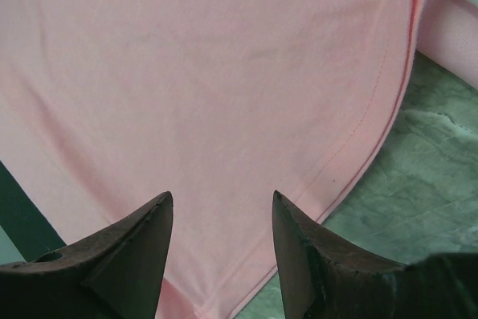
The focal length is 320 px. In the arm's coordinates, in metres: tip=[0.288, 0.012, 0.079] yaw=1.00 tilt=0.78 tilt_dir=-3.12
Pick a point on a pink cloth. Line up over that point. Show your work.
Pink cloth: pixel (219, 88)
Spot straight below the gripper: (277, 165)
Offset right in the picture: about -0.043 m
Offset up in the picture: about 0.048 m
Picture right, in the arm's axes = (cos(yaw), sin(yaw)) = (cos(1.00), sin(1.00)) = (0.540, 0.841)
Picture up, in the arm's axes = (-sin(yaw), cos(yaw)) = (-0.841, 0.540)
Move = offset right * picture right + offset up * picture up = -0.043 * (0.540, 0.841) + 0.048 * (-0.841, 0.540) = (-0.064, -0.010) m
New position = tip + move = (0.288, 0.012) + (-0.064, -0.010) = (0.224, 0.002) m
Distance to move = sqrt((-0.064)^2 + (-0.010)^2) = 0.065 m
Lined up to begin with (within 0.02 m)? 0.065 >= 0.02, so no
